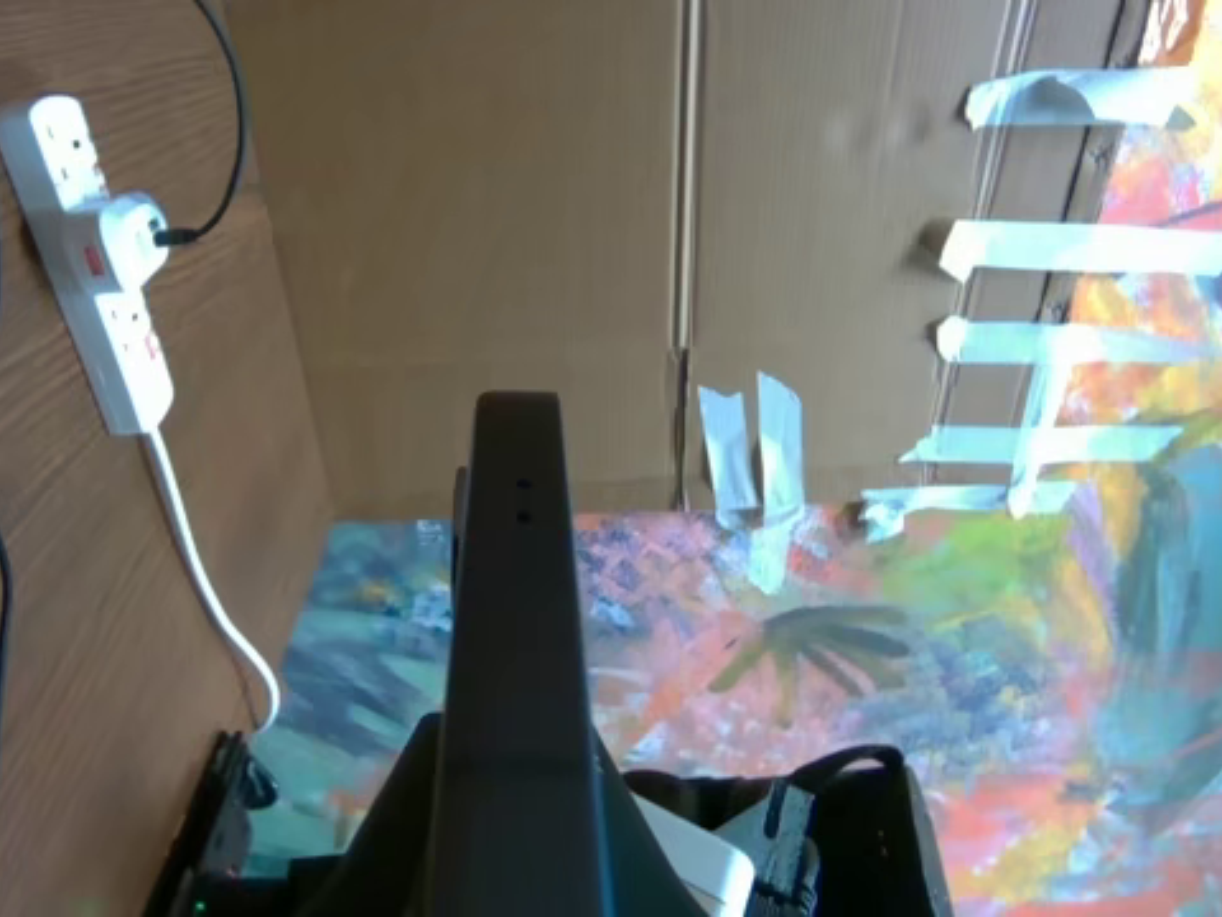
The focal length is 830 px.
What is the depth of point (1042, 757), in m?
1.293
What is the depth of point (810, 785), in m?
0.272
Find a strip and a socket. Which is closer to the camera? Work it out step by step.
Strip: at (989, 243), depth ≈ 87.8 cm
Socket: at (44, 141), depth ≈ 45.1 cm
Compare the depths: 45.1 < 87.8
Closer to the camera: socket
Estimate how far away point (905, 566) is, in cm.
111.9
